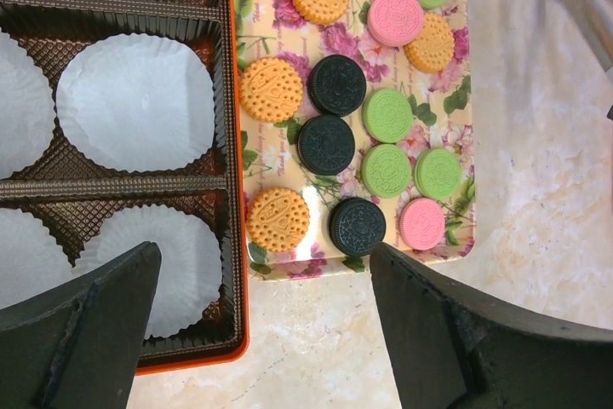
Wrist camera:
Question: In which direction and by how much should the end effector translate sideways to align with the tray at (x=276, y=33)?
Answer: right by 1.0 cm

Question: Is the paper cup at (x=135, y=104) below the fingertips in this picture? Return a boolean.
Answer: false

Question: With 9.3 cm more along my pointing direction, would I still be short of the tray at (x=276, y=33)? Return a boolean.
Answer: true

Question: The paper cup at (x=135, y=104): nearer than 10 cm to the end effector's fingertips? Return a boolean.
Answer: false

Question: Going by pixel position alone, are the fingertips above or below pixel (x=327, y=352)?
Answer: above

